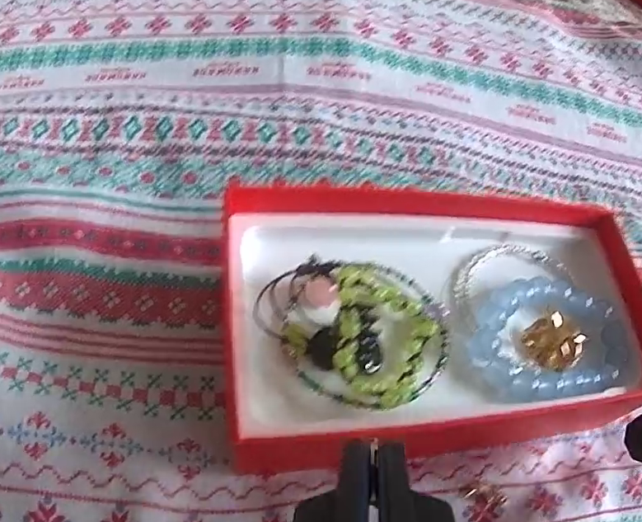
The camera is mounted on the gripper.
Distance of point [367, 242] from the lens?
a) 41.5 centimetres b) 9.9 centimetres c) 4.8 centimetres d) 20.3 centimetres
d
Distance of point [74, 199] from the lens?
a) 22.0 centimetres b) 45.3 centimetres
a
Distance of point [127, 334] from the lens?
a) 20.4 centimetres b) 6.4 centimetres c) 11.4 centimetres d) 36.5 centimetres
a
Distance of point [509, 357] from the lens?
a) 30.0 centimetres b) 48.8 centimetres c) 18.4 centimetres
c
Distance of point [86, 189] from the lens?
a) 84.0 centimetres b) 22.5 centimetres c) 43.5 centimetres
b
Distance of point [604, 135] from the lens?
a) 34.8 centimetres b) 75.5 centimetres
a
